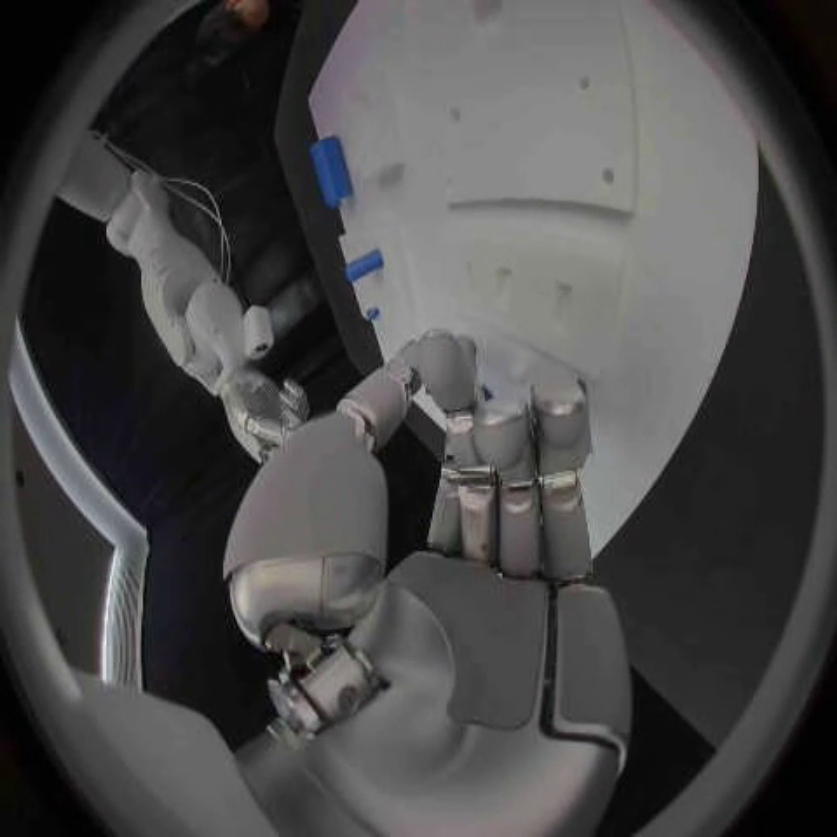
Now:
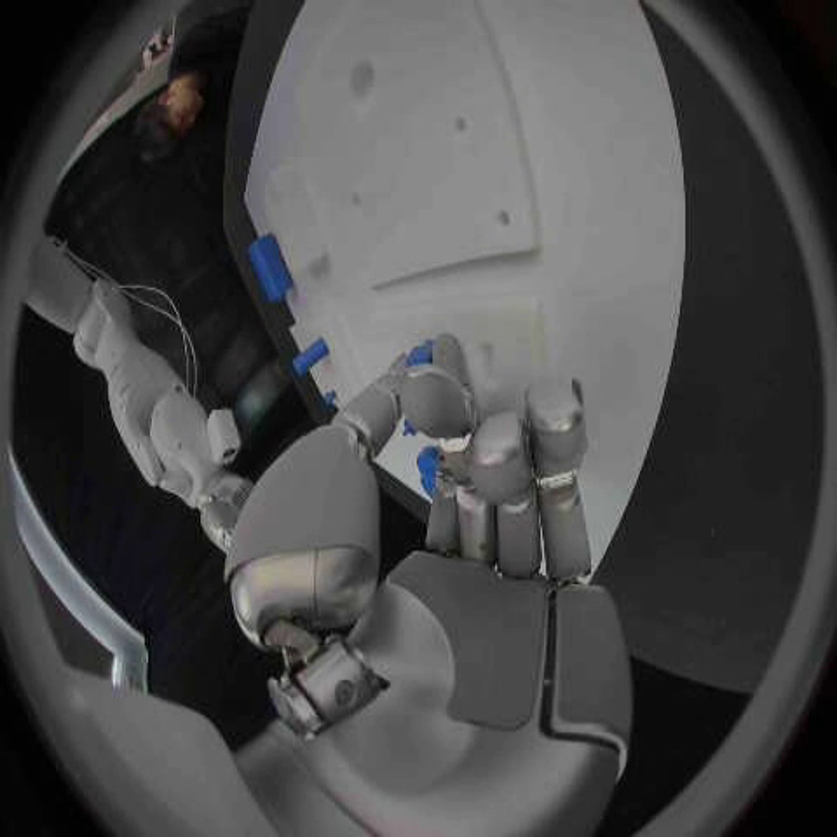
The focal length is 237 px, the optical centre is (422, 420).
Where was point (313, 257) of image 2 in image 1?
[384, 165]
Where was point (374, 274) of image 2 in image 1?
[457, 191]
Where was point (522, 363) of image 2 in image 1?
[595, 315]
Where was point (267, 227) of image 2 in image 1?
[332, 130]
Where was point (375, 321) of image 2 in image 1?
[446, 240]
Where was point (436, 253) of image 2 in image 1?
[533, 187]
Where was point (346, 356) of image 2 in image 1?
[400, 273]
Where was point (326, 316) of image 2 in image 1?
[389, 227]
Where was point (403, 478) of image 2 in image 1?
[430, 413]
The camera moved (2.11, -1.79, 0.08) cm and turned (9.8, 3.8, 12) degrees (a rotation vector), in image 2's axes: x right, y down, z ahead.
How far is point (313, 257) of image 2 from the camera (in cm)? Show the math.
Match in image 1: (384, 165)
Lens distortion: too large to triangulate
Estimated depth ≈ 17.2 cm
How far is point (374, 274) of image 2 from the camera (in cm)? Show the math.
Match in image 1: (457, 191)
Lens distortion: too large to triangulate
Estimated depth ≈ 13.2 cm
